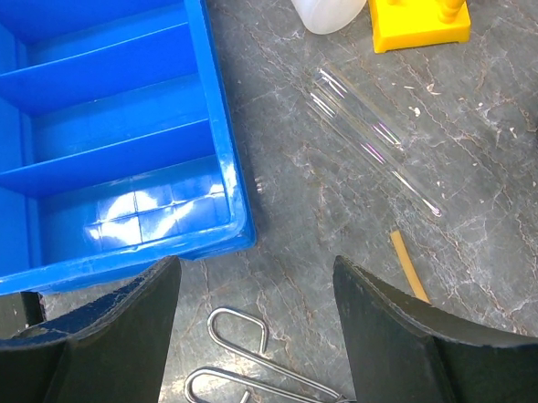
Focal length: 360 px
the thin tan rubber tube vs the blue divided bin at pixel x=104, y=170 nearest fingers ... The thin tan rubber tube.
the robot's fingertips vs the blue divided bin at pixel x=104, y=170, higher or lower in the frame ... Lower.
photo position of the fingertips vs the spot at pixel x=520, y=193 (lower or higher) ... Lower.
